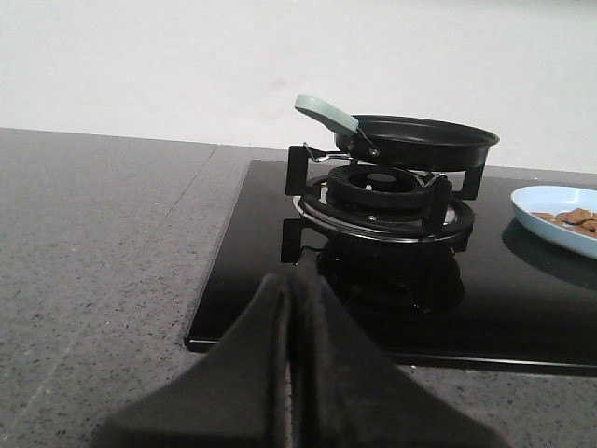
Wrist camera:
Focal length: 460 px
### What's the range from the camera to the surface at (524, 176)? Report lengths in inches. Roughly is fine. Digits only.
27

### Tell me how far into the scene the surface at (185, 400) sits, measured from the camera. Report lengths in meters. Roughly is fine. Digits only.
0.06

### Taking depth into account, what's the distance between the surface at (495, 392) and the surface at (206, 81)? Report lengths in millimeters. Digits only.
590

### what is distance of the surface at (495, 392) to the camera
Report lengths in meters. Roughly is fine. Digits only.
0.24

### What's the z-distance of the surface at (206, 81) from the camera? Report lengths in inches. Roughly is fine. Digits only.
27

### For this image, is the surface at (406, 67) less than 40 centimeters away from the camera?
No

